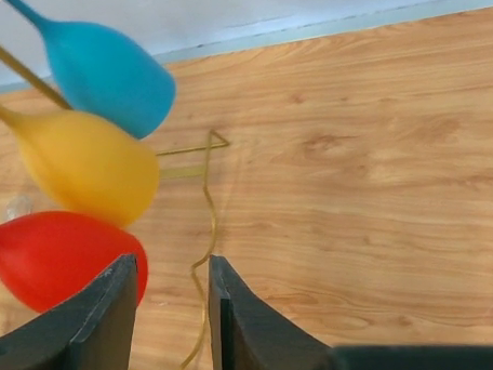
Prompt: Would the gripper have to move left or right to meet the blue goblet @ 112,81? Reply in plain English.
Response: Relative to the gripper, the blue goblet @ 112,81 is on the left.

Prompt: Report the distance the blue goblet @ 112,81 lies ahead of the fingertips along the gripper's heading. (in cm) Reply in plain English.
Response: Looking down the gripper's axis, the fingertips are behind the blue goblet @ 112,81 by 22.2 cm.

